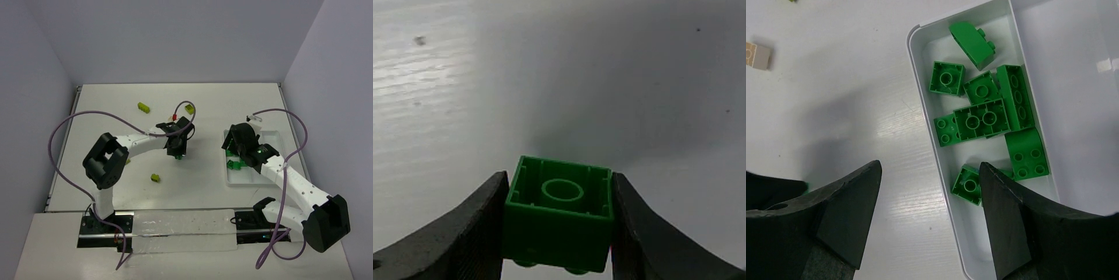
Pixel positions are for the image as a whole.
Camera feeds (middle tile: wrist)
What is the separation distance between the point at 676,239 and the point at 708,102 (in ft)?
0.259

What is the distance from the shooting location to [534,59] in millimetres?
148

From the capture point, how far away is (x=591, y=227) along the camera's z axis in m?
0.118

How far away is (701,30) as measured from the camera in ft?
0.475

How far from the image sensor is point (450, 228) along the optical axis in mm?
97

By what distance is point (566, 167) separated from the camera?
0.139 metres

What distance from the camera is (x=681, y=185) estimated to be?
0.174 m

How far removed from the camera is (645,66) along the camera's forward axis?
150 millimetres

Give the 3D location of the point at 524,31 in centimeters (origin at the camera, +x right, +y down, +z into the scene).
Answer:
(-1.1, -3.5, 14.4)

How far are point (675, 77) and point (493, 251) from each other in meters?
0.083

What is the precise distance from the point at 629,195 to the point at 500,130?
0.058 meters

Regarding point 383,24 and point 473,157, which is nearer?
point 383,24

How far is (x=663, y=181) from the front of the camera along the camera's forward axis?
173 mm

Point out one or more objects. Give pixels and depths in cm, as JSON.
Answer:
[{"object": "small dark green lego", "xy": [558, 213], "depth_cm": 11.7}]

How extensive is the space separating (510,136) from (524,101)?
0.015 m

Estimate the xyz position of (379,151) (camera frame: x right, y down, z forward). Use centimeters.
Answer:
(-6.4, 0.4, 16.3)

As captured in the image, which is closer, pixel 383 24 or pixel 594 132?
pixel 383 24

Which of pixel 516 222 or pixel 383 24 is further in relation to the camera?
pixel 383 24
